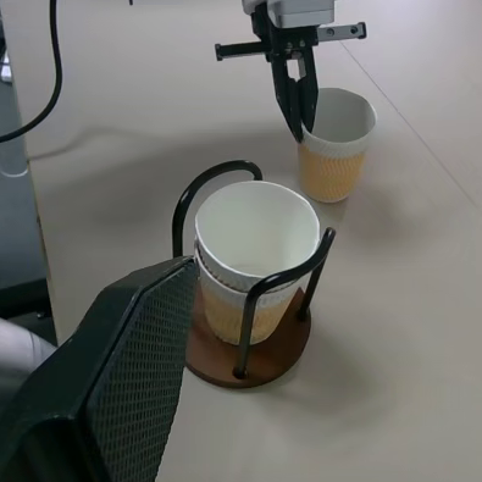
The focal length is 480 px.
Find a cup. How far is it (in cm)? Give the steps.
Pixel: (332, 151)
Opposite edges: (316, 199), (350, 91)
Size in the image = sqrt((350 - 316)^2 + (199 - 91)^2) = 113 px
Real size ≈ 10.3 cm
Distance = focal length * real size / size in the image = 480 * 10.3 / 113 = 43.8 cm
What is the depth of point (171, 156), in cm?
45.1
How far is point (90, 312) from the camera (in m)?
0.074
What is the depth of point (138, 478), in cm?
7.0
